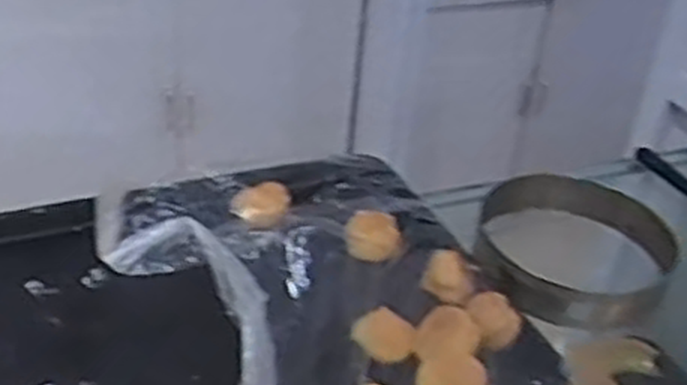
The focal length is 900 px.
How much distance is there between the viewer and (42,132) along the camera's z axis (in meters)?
1.85

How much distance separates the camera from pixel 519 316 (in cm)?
81.0

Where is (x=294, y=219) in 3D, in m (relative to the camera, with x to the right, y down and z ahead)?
(-0.049, 0.027, 0.909)

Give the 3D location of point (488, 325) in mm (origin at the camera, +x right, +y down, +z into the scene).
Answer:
(128, 118, 792)

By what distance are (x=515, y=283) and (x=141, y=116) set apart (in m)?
1.20

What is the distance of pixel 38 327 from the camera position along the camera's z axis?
31.67 inches

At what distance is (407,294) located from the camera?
32.99 inches

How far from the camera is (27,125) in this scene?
1840 mm

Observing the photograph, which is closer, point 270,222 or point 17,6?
point 270,222

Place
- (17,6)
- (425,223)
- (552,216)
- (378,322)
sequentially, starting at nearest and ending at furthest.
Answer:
(378,322) < (425,223) < (552,216) < (17,6)

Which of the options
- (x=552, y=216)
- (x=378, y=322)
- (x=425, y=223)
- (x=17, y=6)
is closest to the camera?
(x=378, y=322)

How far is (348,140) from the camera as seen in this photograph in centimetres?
239.2

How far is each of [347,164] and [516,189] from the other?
192mm

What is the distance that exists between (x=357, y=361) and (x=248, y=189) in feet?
0.81

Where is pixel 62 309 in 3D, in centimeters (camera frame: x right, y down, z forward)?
(-25.9, 10.8, 82.4)

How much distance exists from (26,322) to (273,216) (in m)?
0.26

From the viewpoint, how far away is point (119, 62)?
178.1cm

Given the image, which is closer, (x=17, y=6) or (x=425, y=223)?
(x=425, y=223)

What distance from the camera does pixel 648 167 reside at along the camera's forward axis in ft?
3.60

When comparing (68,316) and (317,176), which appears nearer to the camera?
(68,316)

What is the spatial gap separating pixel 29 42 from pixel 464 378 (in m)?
1.29

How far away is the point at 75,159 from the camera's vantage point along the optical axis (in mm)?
1900

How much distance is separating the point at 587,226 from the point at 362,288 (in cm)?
37.3
